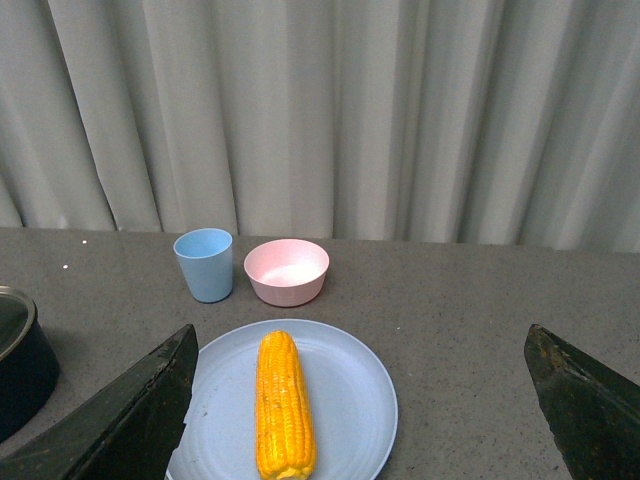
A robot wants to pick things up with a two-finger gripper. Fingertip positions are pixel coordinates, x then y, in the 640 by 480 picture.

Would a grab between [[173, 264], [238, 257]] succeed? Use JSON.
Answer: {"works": true}

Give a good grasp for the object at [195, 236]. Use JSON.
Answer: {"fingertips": [[171, 266], [238, 255]]}

